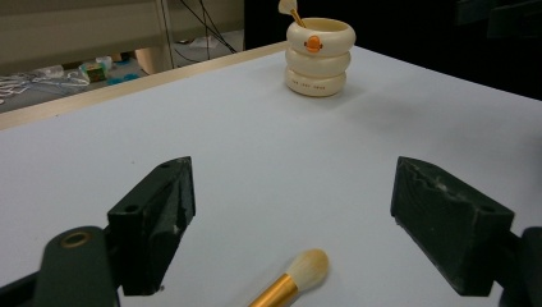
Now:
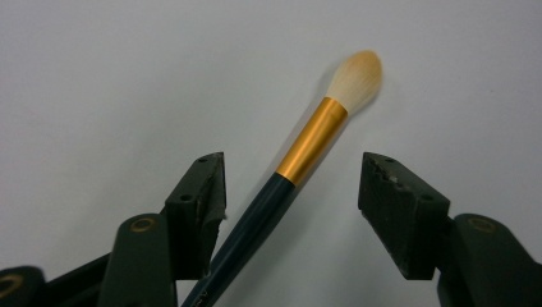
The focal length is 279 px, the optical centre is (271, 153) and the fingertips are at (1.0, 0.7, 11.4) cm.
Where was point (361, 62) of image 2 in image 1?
[312, 255]
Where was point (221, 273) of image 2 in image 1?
out of view
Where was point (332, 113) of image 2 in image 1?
[287, 286]
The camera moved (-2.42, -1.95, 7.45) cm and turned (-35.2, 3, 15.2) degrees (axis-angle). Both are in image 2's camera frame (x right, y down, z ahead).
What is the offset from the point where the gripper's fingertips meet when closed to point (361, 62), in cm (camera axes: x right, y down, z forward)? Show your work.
In image 1: (312, 255)
Lens distortion: small
Without the rotation = (312, 255) rotated by (35.2, -3, -15.2) degrees = (298, 67)
Disparity in x = 298 − 361 = -63 px
Pixels from centre = 298 − 271 = 27 px
Depth = (focal length × move right − pixels from centre × move ahead) / disparity = (279 × (-2.42) − 27 × 7.45) / (-63) = (-675.18 − 201.15) / (-63) = -876.33 / (-63) = 13.9 cm
Right of the camera = (x − centre x) × depth / focal length = (361 − 271) × 13.9 / 279 = 4.5 cm
Down from the camera = (y − centre y) × depth / focal length = (62 − 153) × 13.9 / 279 = -4.5 cm
From the fingertips = (right, down, depth) − fingertips = (4.5, -4.5, 13.9) − (1.0, 0.7, 11.4) = (3.5, -5.2, 2.5) cm
Would closing now pinch that exact spot? no
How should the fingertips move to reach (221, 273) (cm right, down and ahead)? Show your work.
In image 1: out of view, so can't triangulate
Depth by eye ≈ 12.7 cm
Right of the camera = (x − centre x) × depth / focal length = (221 − 271) × 12.7 / 279 = -2.3 cm
Down from the camera = (y − centre y) × depth / focal length = (273 − 153) × 12.7 / 279 = 5.5 cm
From the fingertips = (right, down, depth) − fingertips = (-2.3, 5.5, 12.7) − (1.0, 0.7, 11.4) = (-3.3, 4.8, 1.3) cm
Would closing now pinch that exact spot? no
